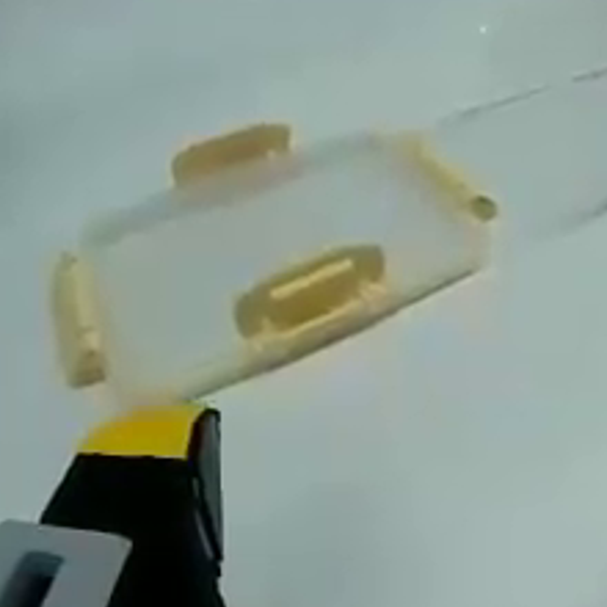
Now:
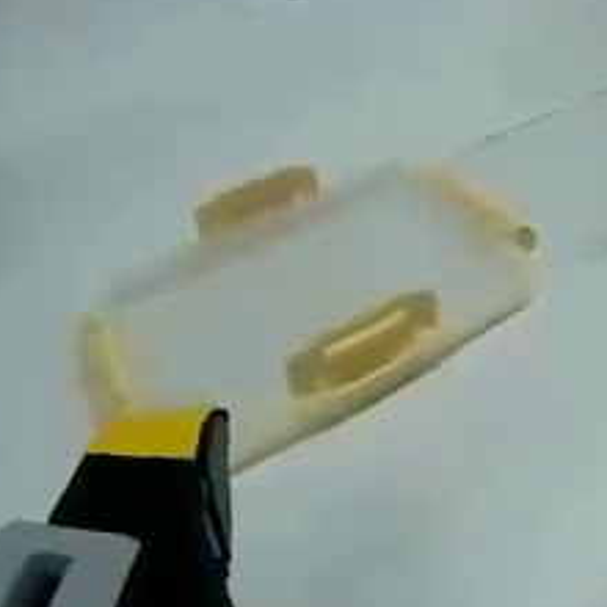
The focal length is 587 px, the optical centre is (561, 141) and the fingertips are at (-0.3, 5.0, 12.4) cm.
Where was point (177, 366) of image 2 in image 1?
[141, 301]
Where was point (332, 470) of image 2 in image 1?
[270, 409]
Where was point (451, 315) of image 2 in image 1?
[398, 273]
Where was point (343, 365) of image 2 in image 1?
[288, 308]
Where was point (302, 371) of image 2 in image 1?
[248, 311]
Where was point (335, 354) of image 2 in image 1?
[280, 297]
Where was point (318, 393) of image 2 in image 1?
[263, 334]
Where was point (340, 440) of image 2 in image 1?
[285, 381]
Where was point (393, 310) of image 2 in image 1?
[338, 259]
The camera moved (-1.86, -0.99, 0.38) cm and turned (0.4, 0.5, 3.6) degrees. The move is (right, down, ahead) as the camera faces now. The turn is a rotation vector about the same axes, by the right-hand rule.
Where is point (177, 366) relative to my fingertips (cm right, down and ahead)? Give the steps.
Match in image 1: (141, 301)
Lens distortion: too large to triangulate
Depth ≈ 18.2 cm
Right of the camera ≈ -15.1 cm
Down from the camera ≈ 8.8 cm
Offset = (right, down, depth) − fingertips = (-15.1, 8.8, 18.2) − (-0.3, 5.0, 12.4) = (-14.8, 3.8, 5.8) cm
Between the fingers? no
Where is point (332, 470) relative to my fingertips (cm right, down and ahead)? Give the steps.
Match in image 1: (270, 409)
Lens distortion: too large to triangulate
Depth ≈ 16.3 cm
Right of the camera ≈ -7.6 cm
Down from the camera ≈ 11.0 cm
Offset = (right, down, depth) − fingertips = (-7.6, 11.0, 16.3) − (-0.3, 5.0, 12.4) = (-7.3, 6.0, 3.9) cm
Between the fingers? no
